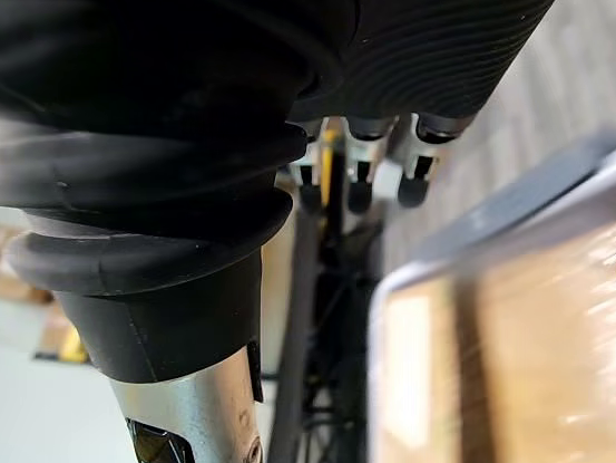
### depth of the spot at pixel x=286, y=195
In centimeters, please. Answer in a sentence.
In this image, the depth of the spot at pixel x=286, y=195 is roughly 8.1 cm.

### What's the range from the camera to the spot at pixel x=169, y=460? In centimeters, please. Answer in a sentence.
Relative to the camera, the spot at pixel x=169, y=460 sits at a depth of 8.3 cm.

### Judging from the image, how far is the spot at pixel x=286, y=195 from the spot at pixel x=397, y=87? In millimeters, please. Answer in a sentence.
In the real scene, the spot at pixel x=286, y=195 and the spot at pixel x=397, y=87 are separated by 37 mm, point to point.

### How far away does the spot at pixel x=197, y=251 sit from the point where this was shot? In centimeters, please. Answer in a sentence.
From where the picture was taken, the spot at pixel x=197, y=251 is about 6.1 cm away.

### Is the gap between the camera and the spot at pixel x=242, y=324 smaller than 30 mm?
no

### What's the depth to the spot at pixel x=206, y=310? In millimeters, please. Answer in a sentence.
The estimated depth of the spot at pixel x=206, y=310 from the camera is 72 mm.

